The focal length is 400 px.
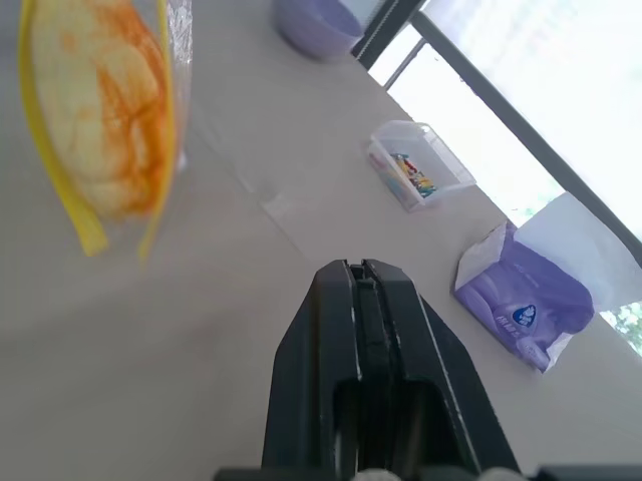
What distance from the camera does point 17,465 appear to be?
0.147m

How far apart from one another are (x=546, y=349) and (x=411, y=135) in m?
0.274

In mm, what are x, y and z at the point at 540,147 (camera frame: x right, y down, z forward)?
(400, -162, 699)

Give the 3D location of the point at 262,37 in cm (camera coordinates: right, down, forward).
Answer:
(-6.7, -25.1, 49.2)

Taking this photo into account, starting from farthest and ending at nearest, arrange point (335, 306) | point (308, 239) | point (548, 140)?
point (548, 140) → point (308, 239) → point (335, 306)

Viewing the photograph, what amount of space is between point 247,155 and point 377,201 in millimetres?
148

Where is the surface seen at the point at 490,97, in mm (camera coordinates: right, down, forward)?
(326, -264, 735)

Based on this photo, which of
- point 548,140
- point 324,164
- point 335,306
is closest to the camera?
point 335,306

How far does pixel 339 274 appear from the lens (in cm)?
8.3

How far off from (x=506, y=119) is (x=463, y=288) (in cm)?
48.9

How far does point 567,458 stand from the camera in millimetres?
332

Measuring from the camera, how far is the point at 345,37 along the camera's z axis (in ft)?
1.599

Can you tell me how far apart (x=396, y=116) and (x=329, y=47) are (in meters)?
0.145

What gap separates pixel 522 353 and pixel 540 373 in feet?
0.129

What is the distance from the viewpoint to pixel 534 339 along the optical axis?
36.4 centimetres

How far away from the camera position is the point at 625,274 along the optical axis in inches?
13.47

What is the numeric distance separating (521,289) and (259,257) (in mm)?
234

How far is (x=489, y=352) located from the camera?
36.3cm

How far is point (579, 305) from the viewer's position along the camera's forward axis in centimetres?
35.3

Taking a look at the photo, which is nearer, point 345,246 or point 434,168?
point 345,246

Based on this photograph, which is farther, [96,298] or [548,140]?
[548,140]

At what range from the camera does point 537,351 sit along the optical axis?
0.369 m

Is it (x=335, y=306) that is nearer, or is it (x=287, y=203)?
(x=335, y=306)
